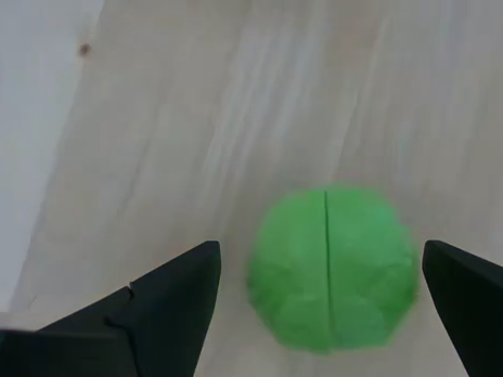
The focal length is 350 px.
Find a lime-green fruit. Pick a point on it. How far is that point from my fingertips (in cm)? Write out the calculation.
Where the fingertips would meet: at (325, 259), depth ≈ 11.0 cm
Lime-green fruit: at (332, 277), depth ≈ 9.0 cm
Forward = object depth − fingertip depth = 9.0 − 11.0 = -2.0 cm
Right of the fingertips ≈ 0.0 cm
Down from the fingertips ≈ 0.1 cm
Total distance = √(forward² + right² + down²) = √((-2.0)² + 0.0² + 0.1²) = 2.0 cm
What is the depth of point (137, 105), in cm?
12.0
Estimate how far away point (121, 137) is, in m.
0.12
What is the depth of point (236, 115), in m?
0.12
